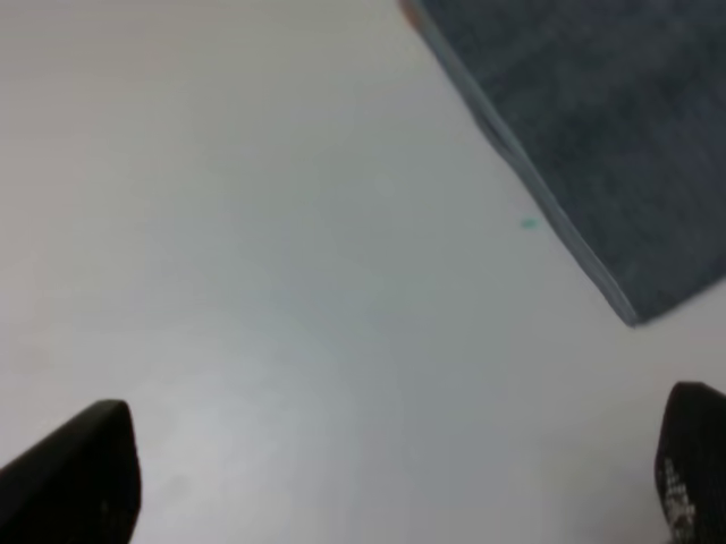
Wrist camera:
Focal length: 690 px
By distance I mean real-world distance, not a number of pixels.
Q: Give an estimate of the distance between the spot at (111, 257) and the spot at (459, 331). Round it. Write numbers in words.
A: Twenty-two centimetres.
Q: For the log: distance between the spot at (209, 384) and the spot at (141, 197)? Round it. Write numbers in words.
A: Thirteen centimetres.
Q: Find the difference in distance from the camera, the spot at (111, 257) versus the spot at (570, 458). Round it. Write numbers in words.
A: Seven centimetres.
